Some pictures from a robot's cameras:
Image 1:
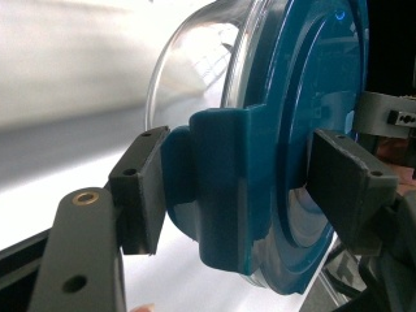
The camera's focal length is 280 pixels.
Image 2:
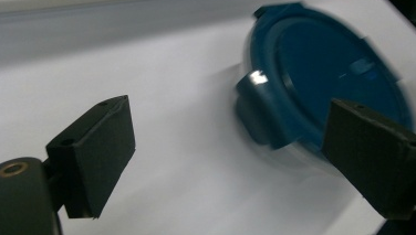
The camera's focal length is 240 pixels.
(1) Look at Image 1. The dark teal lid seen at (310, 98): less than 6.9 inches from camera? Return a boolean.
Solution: true
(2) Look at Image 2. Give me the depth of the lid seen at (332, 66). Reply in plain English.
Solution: 7.2 inches or so.
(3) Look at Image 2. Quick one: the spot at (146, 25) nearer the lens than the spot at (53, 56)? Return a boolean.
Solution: false
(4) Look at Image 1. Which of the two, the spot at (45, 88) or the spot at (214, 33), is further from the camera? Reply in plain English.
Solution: The spot at (45, 88), by depth.
